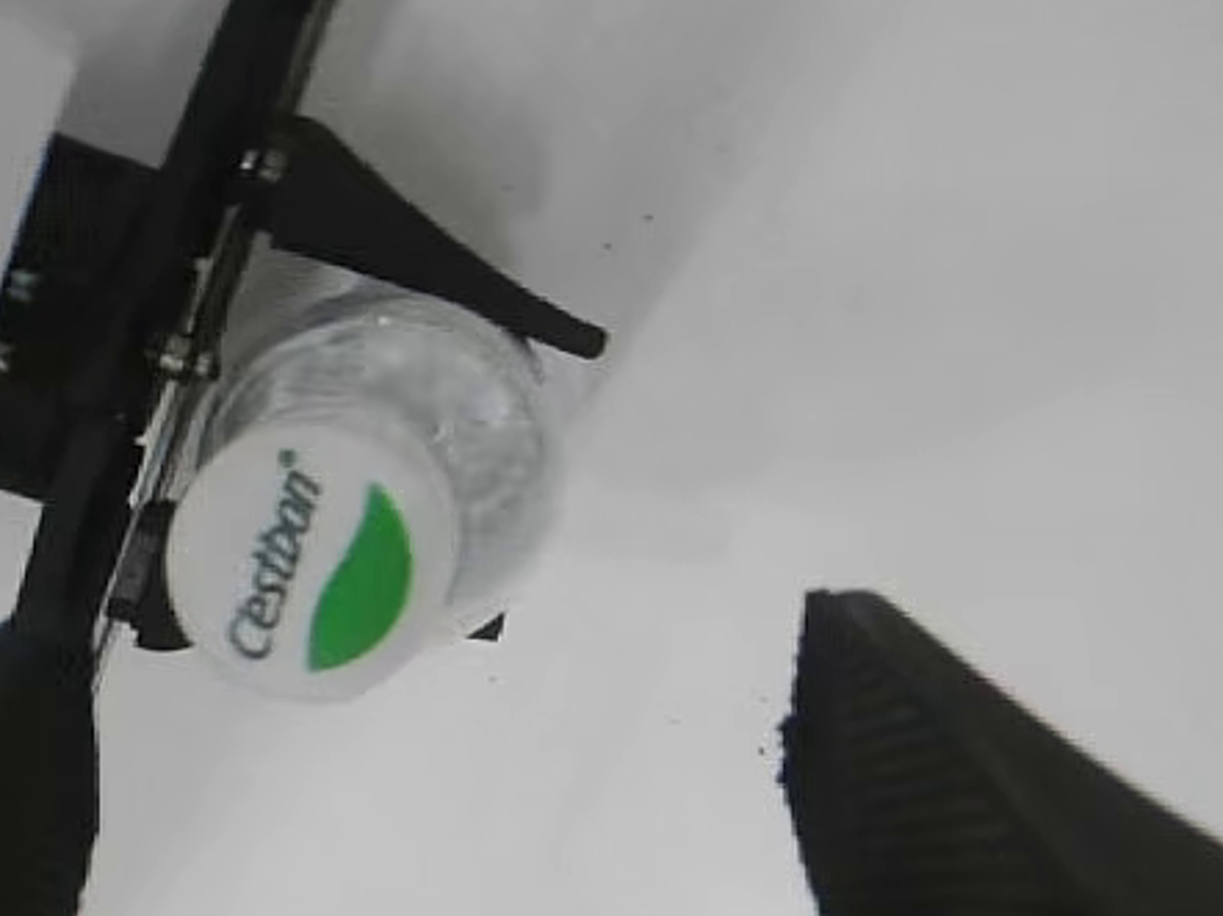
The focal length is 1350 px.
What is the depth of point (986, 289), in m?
0.309
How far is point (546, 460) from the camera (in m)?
0.223
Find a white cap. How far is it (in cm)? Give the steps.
Pixel: (316, 535)
Opposite edges: (167, 556), (457, 556)
Apparent size = 457 - 167 = 290 px
Actual size: about 3.1 cm
Distance from the camera = focal length * actual size / apparent size = 1350 * 3.1 / 290 = 14.4 cm
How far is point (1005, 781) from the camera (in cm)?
8.6
